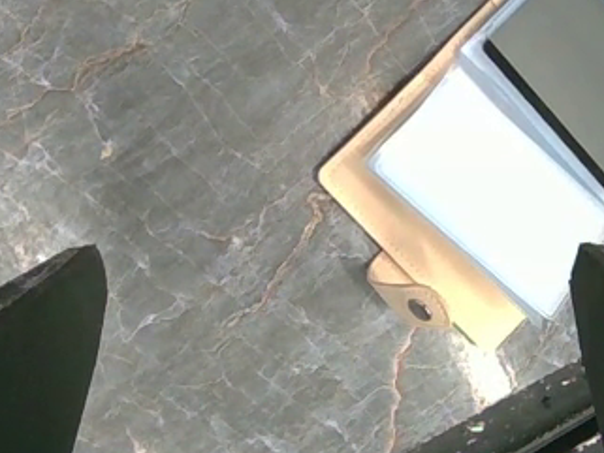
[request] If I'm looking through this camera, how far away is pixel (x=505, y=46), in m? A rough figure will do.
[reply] About 0.31 metres from the camera.
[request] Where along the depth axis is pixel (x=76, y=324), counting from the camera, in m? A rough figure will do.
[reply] About 0.14 metres from the camera.
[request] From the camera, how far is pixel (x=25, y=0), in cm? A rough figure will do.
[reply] I'd estimate 29 centimetres.
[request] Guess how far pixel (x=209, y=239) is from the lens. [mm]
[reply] It's roughly 313 millimetres from the lens.
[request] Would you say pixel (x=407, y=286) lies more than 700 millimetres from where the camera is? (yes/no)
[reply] No
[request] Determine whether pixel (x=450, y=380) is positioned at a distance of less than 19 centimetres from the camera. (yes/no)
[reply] No
